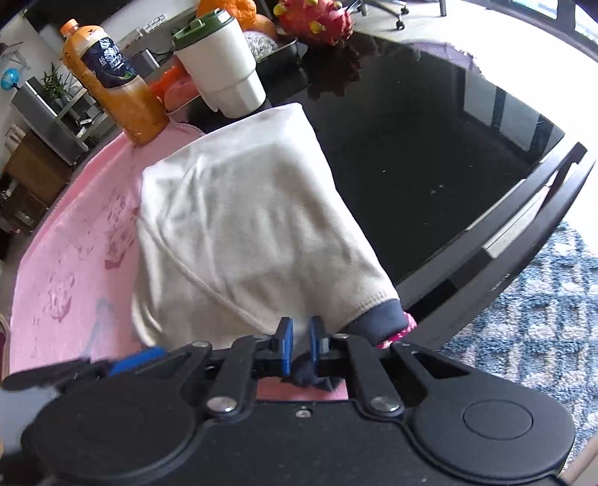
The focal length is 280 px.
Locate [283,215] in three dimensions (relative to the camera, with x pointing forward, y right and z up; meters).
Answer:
(0.185, -0.014, 0.029)

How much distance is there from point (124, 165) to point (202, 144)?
24.6 cm

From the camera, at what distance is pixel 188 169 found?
249mm

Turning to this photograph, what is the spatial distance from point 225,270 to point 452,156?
0.686 feet

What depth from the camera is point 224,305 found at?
0.18 m

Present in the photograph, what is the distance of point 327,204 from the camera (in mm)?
174

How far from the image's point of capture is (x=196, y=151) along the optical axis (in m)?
0.26

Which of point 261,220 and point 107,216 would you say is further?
point 107,216

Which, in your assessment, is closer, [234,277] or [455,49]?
[234,277]

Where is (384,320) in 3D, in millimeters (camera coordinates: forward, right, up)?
(142, 42, -33)

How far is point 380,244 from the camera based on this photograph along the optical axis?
0.19 m

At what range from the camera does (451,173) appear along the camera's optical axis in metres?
0.20

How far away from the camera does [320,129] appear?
27.0 centimetres

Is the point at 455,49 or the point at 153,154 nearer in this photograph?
the point at 153,154

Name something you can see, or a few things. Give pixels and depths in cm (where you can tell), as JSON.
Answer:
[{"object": "dark glass bench", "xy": [429, 157]}, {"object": "white cup", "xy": [221, 67], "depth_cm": 26.1}]

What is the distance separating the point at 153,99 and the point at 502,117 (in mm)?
506

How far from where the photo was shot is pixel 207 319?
18.2 cm

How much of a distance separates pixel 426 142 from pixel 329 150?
93mm
